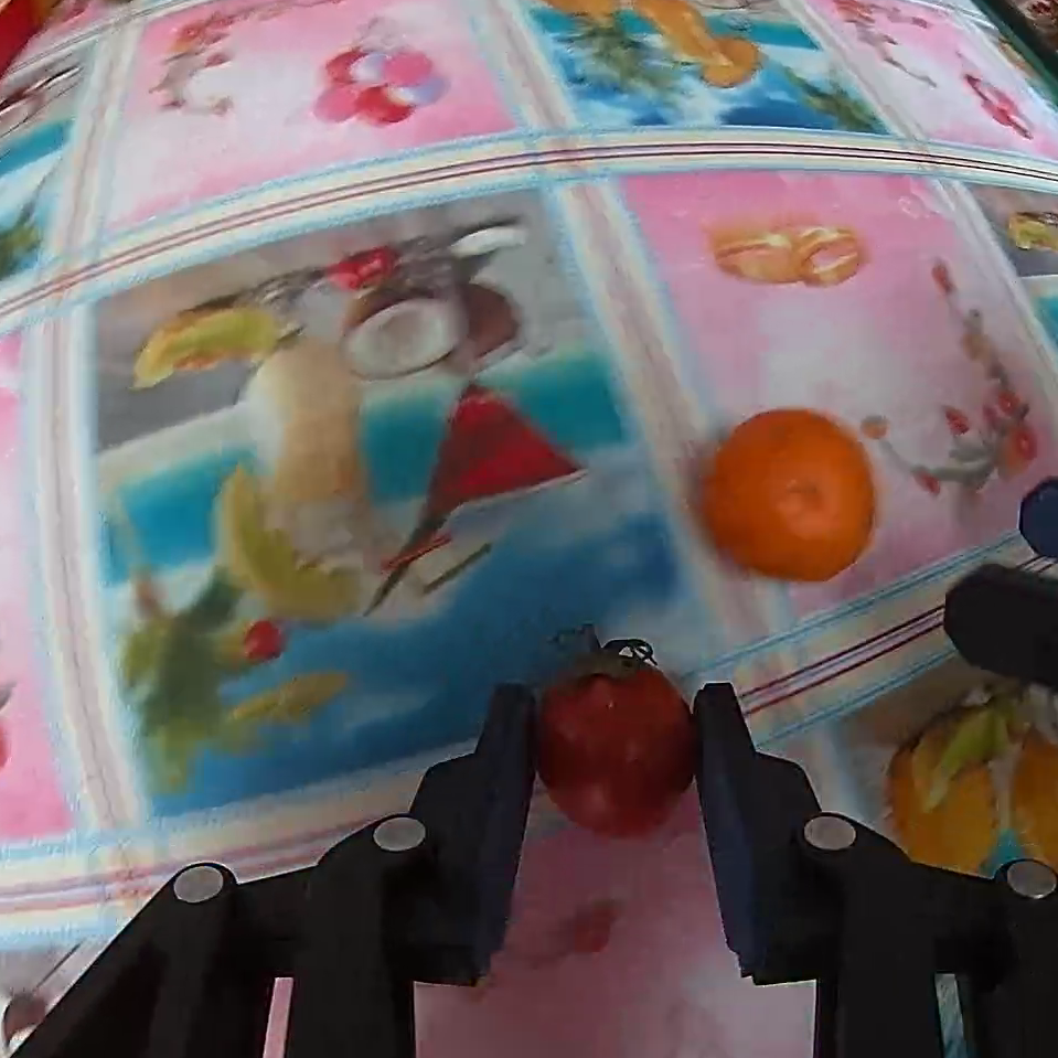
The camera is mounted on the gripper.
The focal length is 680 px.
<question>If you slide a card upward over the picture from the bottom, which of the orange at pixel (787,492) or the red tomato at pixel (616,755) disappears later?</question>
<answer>the orange</answer>
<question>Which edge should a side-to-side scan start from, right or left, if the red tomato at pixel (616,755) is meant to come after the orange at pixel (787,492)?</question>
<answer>right</answer>
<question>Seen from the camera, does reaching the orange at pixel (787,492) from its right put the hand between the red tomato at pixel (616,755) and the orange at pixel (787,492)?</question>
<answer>no</answer>
